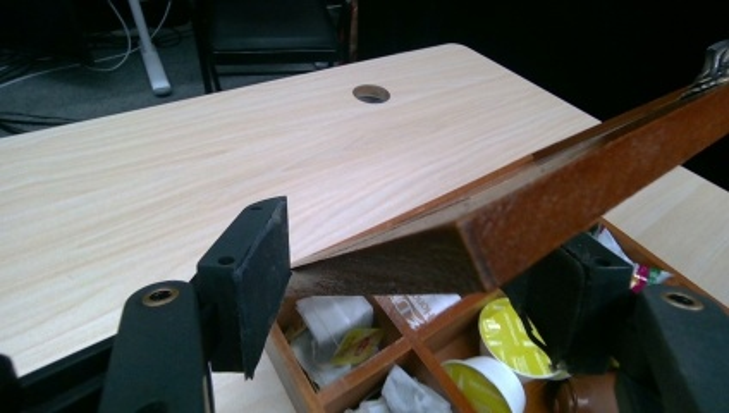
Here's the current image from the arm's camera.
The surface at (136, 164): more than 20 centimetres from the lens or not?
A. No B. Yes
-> B. Yes
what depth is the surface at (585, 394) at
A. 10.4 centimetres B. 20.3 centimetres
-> B. 20.3 centimetres
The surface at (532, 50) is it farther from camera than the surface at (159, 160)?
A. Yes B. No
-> A. Yes
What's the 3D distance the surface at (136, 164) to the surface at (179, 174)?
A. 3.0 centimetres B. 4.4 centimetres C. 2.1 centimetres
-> B. 4.4 centimetres
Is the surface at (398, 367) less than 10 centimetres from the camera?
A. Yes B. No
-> B. No
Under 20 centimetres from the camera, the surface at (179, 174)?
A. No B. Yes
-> A. No
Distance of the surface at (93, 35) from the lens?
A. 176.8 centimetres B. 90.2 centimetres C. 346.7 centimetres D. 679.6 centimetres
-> A. 176.8 centimetres
